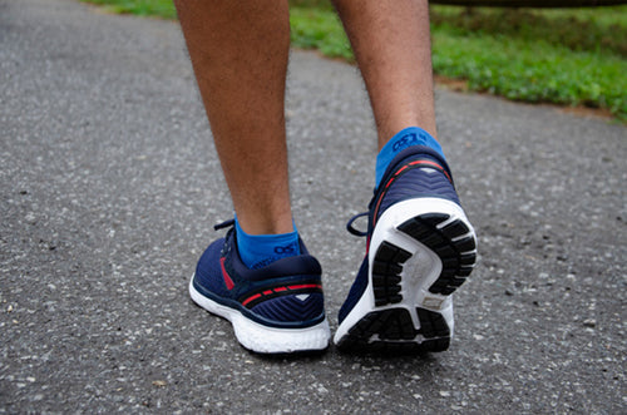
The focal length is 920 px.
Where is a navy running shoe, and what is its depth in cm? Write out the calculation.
Pixel: (409, 261)
Edge pixels: (389, 351), (432, 151)
Span in the image = √((432 - 389)² + (351 - 151)²) = 205 px
Actual span ≈ 22.2 cm
Distance = focal length · actual span / span in the image = 920 · 22.2 / 205 = 99.6 cm
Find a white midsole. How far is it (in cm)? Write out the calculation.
Pixel: (411, 267)
Edge pixels: (374, 339), (434, 198)
Span in the image = √((434 - 374)² + (339 - 198)²) = 153 px
Actual span ≈ 16.3 cm
Distance = focal length · actual span / span in the image = 920 · 16.3 / 153 = 98.0 cm
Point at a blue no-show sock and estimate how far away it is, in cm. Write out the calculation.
Pixel: (401, 144)
Edge pixels: (376, 163), (428, 133)
Span in the image = √((428 - 376)² + (163 - 133)²) = 60 px
Actual span ≈ 6.8 cm
Distance = focal length · actual span / span in the image = 920 · 6.8 / 60 = 104.3 cm
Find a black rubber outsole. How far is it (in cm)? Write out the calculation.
Pixel: (390, 290)
Edge pixels: (376, 352), (455, 220)
Span in the image = √((455 - 376)² + (352 - 220)²) = 154 px
Actual span ≈ 16.8 cm
Distance = focal length · actual span / span in the image = 920 · 16.8 / 154 = 100.4 cm
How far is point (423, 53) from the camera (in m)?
1.085
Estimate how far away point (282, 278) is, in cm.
108.2
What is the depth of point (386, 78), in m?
1.066
